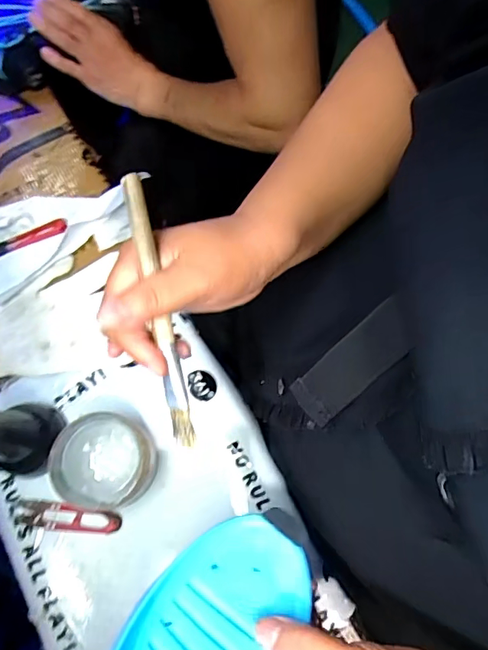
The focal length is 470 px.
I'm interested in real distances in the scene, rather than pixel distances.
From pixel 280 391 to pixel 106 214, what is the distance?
0.33m

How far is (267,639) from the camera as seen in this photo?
0.840ft

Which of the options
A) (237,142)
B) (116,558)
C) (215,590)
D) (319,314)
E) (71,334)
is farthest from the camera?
(237,142)

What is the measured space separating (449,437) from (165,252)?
0.17 meters

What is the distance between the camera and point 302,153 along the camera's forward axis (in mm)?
316

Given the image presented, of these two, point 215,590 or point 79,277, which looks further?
point 79,277

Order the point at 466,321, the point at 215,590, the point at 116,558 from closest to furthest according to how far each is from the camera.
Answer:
the point at 466,321
the point at 215,590
the point at 116,558

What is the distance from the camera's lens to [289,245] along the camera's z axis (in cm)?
29.1

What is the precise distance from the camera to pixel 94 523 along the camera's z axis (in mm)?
434

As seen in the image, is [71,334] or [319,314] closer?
[319,314]

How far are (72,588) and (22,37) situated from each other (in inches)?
24.75

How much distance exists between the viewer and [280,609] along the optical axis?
0.28m

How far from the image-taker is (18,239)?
0.54m

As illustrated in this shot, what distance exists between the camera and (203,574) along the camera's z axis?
0.28 meters

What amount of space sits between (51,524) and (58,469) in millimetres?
67

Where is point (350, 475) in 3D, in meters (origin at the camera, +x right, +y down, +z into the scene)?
(0.073, 0.103, 0.320)

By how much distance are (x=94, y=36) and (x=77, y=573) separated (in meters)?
0.63

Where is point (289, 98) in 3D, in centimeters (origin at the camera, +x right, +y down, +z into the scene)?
(5.1, -25.5, 52.5)

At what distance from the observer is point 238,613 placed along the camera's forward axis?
0.888ft

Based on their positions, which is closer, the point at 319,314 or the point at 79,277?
the point at 319,314

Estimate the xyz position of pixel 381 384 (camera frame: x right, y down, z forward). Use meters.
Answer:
(0.081, 0.035, 0.274)

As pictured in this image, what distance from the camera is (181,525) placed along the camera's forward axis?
0.44m

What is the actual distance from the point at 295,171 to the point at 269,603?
0.882 feet
